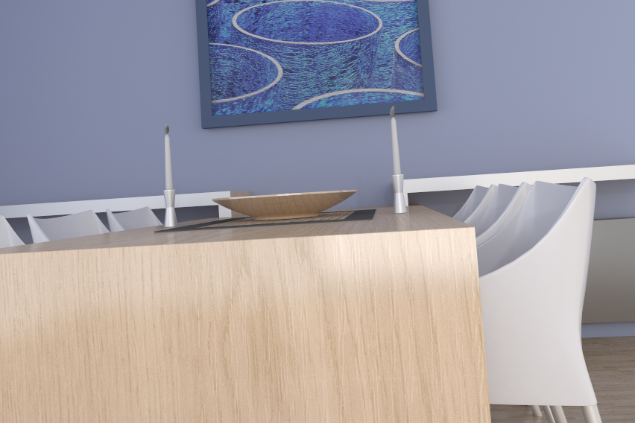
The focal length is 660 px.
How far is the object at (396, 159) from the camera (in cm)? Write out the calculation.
Edges: (390, 109), (400, 212)
True span ≈ 33.5 cm
Span in pixels = sqrt((400 - 390)^2 + (212 - 109)^2) = 103 px
Distance from the camera = focal length * true span / span in pixels = 660 * 33.5 / 103 = 214.7 cm
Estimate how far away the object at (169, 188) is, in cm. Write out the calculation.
Edges: (167, 124), (170, 227)
True span ≈ 34.6 cm
Span in pixels = sqrt((170 - 167)^2 + (227 - 124)^2) = 103 px
Distance from the camera = focal length * true span / span in pixels = 660 * 34.6 / 103 = 221.7 cm
